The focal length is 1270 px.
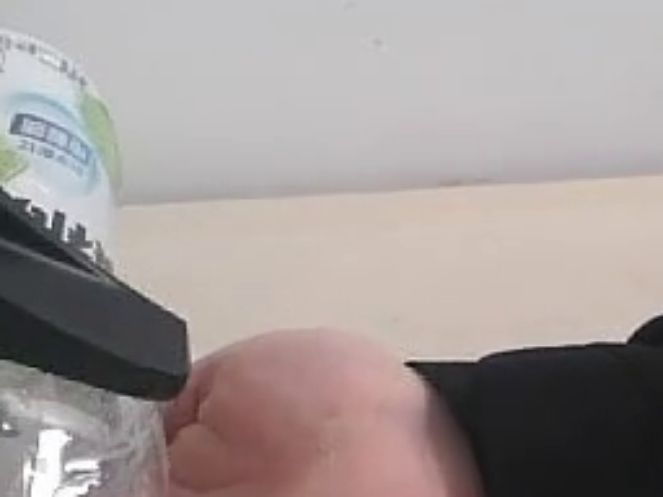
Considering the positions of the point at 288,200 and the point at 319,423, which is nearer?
the point at 319,423

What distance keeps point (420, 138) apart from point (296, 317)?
0.165 meters

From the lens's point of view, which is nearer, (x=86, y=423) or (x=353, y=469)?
(x=86, y=423)

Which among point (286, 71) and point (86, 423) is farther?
point (286, 71)

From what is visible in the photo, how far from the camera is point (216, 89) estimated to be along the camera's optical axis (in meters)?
0.685

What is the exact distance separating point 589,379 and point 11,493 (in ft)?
0.477

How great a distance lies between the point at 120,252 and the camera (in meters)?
0.646

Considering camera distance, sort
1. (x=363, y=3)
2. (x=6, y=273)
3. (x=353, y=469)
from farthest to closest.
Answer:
(x=363, y=3)
(x=353, y=469)
(x=6, y=273)

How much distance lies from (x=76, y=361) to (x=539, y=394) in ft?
0.393

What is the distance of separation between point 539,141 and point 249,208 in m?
0.164

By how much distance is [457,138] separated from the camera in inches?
27.72

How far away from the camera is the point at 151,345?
0.246 metres

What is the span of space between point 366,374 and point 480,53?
0.408 m

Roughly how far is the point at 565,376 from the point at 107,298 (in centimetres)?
11.9

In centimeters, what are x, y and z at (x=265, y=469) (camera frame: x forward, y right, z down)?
(29.0, -1.5, 5.0)

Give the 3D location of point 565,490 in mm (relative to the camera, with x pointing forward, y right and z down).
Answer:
(295, 55, 57)

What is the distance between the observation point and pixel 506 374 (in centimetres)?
31.2

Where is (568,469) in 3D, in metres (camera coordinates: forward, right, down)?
(0.296, 0.056, 0.053)

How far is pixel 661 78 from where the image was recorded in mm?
691

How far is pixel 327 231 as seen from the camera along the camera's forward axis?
2.164ft

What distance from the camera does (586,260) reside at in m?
0.621

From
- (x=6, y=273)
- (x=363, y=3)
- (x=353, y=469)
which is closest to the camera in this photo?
(x=6, y=273)

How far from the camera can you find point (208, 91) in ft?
2.248
